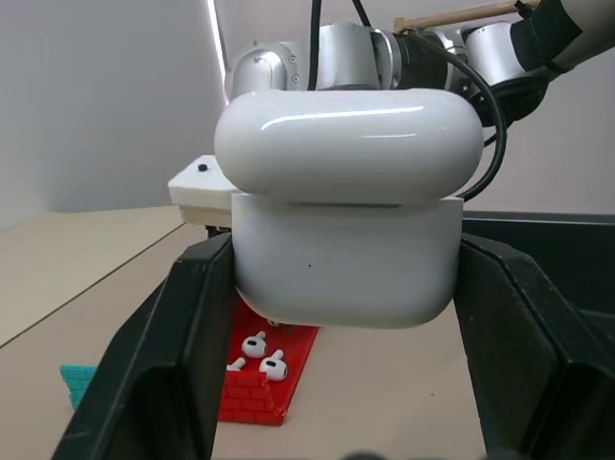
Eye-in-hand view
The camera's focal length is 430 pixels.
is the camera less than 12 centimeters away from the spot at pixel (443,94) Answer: yep
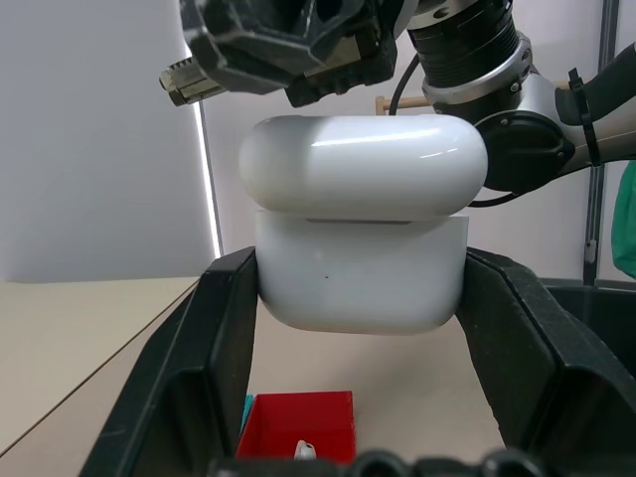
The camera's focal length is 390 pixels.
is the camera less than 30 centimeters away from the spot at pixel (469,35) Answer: yep
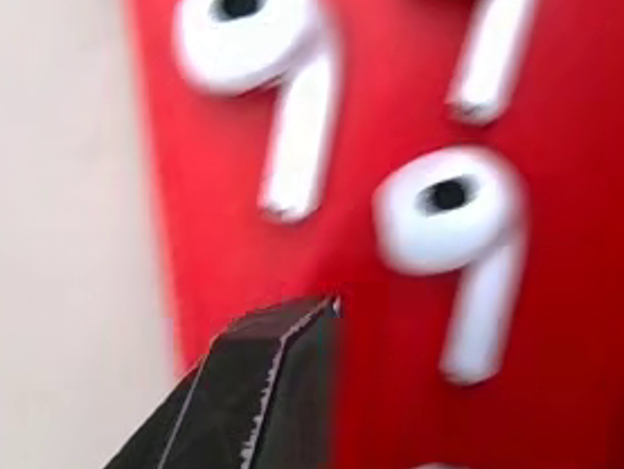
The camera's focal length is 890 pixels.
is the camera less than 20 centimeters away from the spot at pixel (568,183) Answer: yep
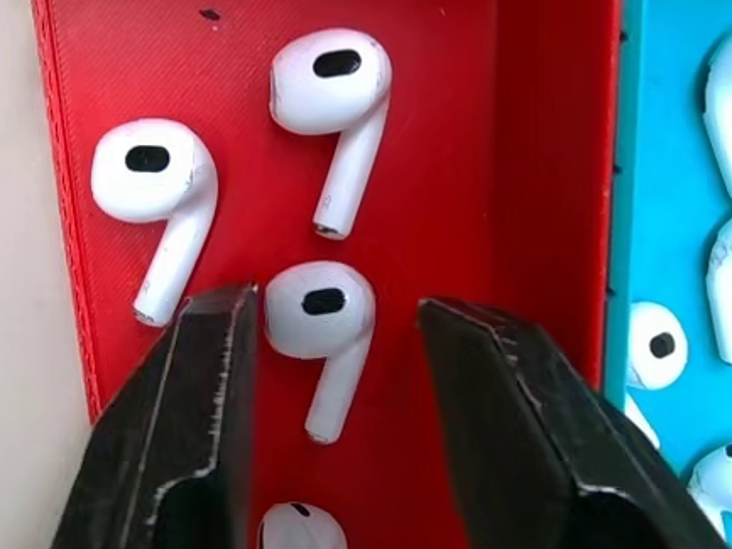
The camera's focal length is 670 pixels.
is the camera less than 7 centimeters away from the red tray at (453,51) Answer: nope
